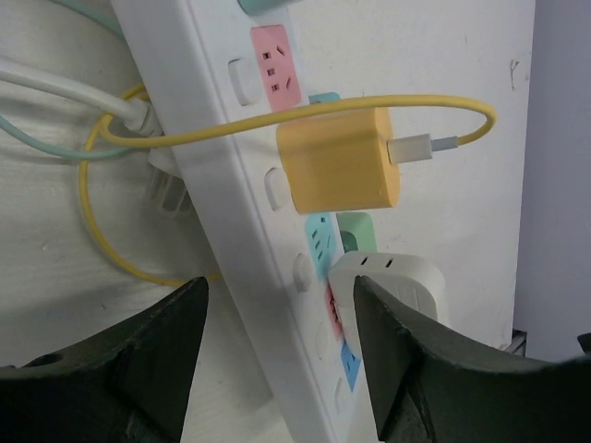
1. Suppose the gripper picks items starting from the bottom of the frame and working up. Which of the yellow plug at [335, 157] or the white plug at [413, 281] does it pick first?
the white plug
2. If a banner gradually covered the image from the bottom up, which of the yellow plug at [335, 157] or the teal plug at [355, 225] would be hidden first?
the teal plug
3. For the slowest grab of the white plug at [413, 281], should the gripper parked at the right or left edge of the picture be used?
left
